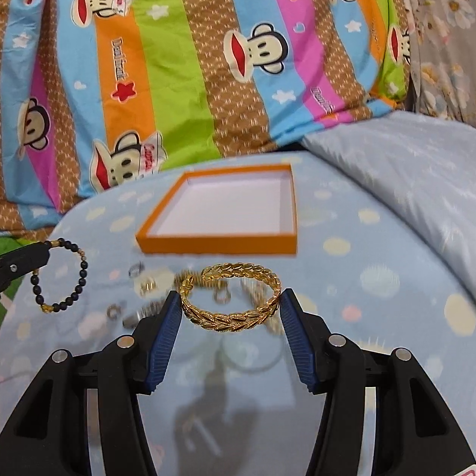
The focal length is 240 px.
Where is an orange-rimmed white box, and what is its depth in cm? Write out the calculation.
Position in the image: (231, 210)
Endpoints: (153, 209), (296, 209)
Span in the image = 296 − 153 = 143 px
Real span ≈ 21.5 cm
Distance from the camera = focal length × real span / span in the image = 240 × 21.5 / 143 = 36.1 cm
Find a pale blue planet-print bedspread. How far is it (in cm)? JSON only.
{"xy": [231, 403], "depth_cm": 15.1}
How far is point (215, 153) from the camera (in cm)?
53.2
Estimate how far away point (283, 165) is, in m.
0.398
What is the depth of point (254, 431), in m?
0.130
